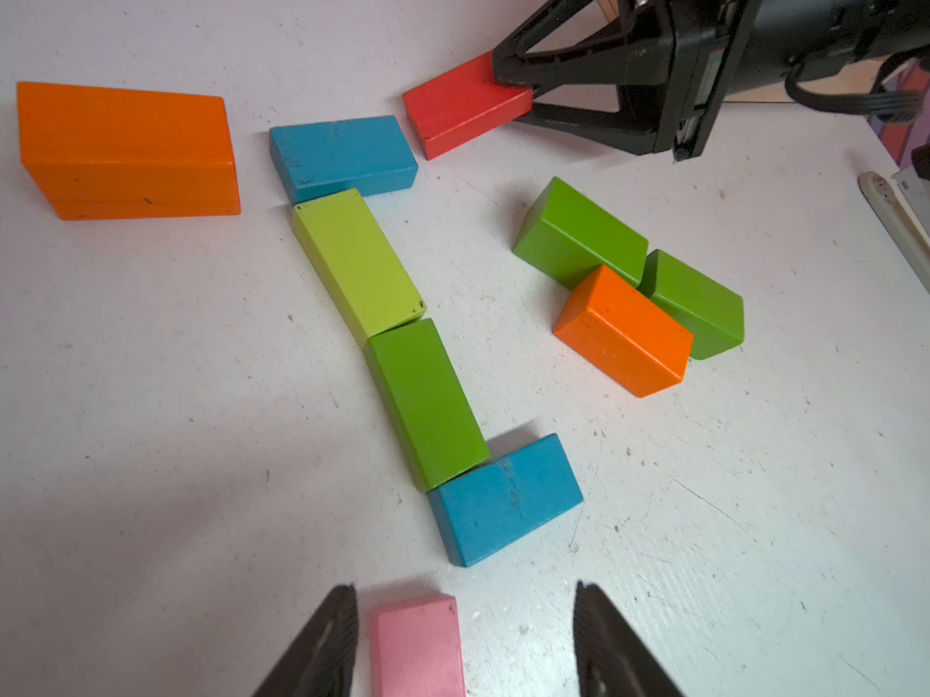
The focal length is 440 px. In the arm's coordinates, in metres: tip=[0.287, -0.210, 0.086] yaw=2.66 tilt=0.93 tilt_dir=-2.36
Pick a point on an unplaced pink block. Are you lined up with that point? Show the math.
Unplaced pink block: at (420, 676)
Spot straight below the gripper: (384, 590)
Error right in the picture ≈ 0.010 m
Error up in the picture ≈ -0.024 m
Picture right, in the arm's axes = (cos(yaw), sin(yaw)) = (cos(2.66), sin(2.66)) = (-0.886, 0.463)
Picture up, in the arm's axes = (-sin(yaw), cos(yaw)) = (-0.463, -0.886)
Move = error right × picture right + error up × picture up = 0.010 × (-0.886, 0.463) + (-0.024) × (-0.463, -0.886) = (0.002, 0.026) m
Target = tip + move = (0.287, -0.210) + (0.002, 0.026) = (0.289, -0.184) m
Length of the move = √(0.002² + 0.026²) = 0.026 m
Lined up (within 0.02 m)? 0.026 ≥ 0.02, so no
